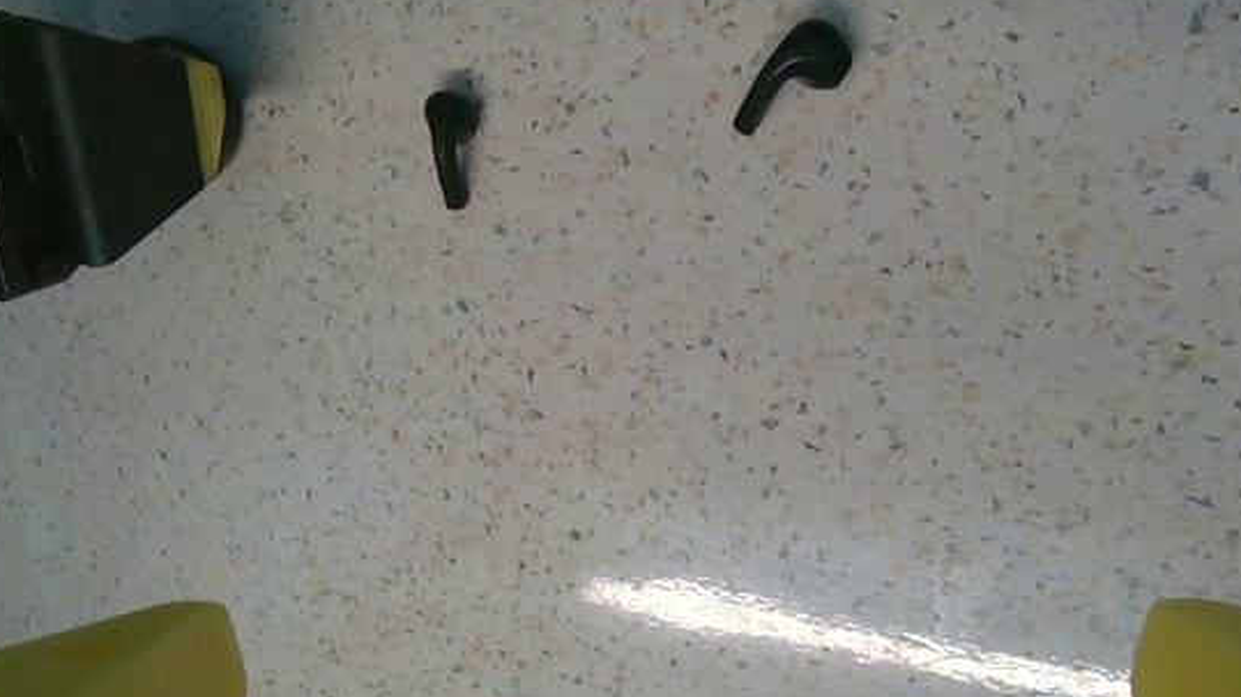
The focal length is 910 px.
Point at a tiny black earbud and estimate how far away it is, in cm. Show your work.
Pixel: (813, 54)
Edges: (740, 131), (840, 32)
Apparent size = √((840 - 740)² + (131 - 32)²) = 141 px
Actual size ≈ 3.2 cm
Depth = focal length · actual size / apparent size = 910 · 3.2 / 141 = 20.7 cm
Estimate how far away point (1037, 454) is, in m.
0.204
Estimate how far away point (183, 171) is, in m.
0.254
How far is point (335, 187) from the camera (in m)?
0.278
